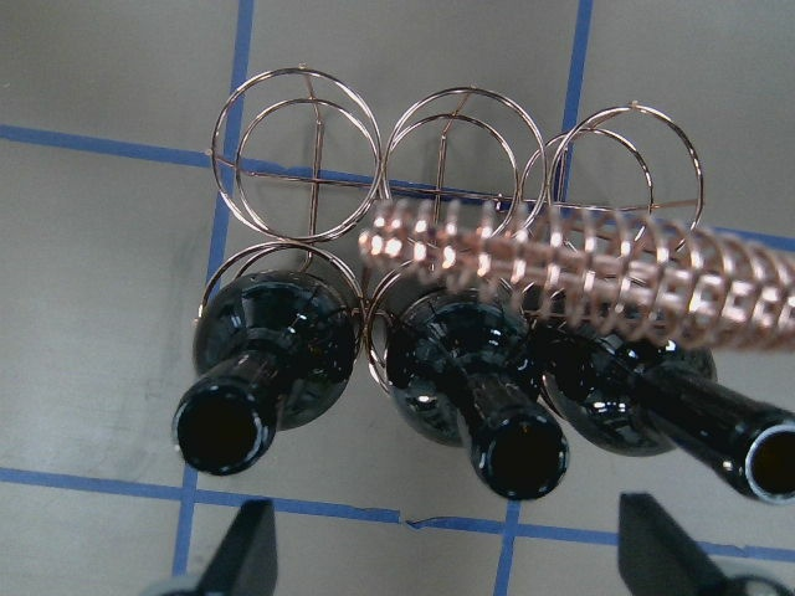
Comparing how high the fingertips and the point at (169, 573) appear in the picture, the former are higher.
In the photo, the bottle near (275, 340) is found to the left of the gripper.
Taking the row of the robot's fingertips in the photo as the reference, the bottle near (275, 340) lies above it.
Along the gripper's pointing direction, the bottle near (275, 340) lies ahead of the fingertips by 6.3 centimetres.
